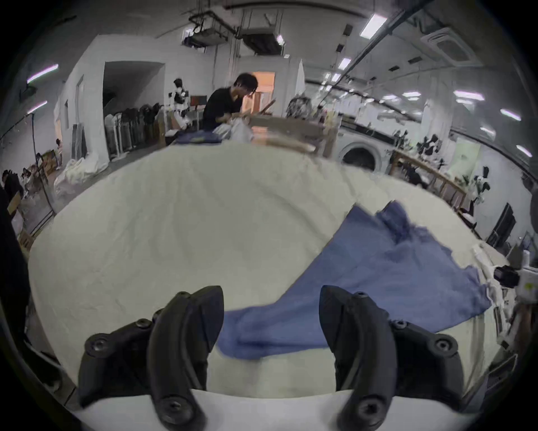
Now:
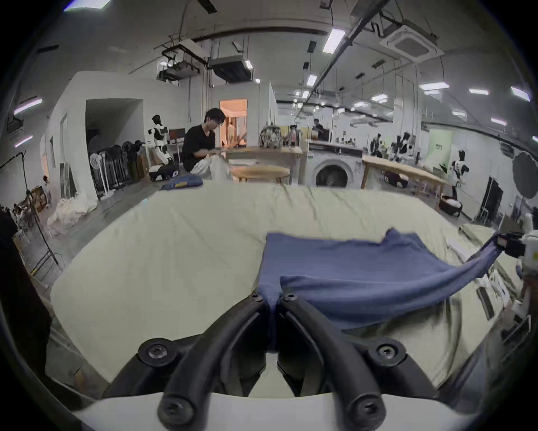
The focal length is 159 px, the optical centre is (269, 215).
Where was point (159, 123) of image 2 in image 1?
[180, 87]
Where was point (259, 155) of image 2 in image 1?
[284, 126]
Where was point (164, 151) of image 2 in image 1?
[183, 116]
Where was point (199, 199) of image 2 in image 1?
[216, 156]
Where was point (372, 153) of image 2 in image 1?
[398, 148]
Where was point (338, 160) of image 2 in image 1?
[368, 143]
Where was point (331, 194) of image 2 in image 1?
[362, 173]
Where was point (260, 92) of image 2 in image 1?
[290, 67]
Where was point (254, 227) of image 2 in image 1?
[281, 189]
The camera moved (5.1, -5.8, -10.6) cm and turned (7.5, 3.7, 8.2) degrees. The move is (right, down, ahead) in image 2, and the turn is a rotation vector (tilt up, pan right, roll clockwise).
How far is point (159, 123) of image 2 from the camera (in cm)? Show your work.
Same point in image 1: (180, 87)
Lens distortion: too large to triangulate
Estimated depth ≈ 259.4 cm
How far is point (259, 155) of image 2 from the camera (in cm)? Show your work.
Same point in image 1: (284, 126)
Lens distortion: too large to triangulate
Estimated depth ≈ 159.2 cm
